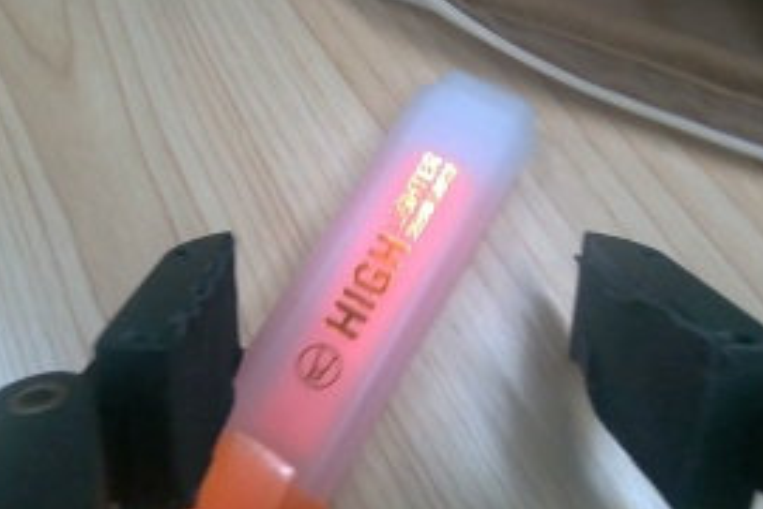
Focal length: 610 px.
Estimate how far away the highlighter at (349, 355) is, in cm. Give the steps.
Actual size ≈ 2.3 cm
Edges: (276, 306), (393, 385)
Size in the image = √((393 − 276)² + (385 − 306)²) = 141 px
Depth = focal length × actual size / size in the image = 610 × 2.3 / 141 = 10.0 cm
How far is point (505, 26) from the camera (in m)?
0.130
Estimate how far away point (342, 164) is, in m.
0.127
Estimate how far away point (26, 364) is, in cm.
11.3
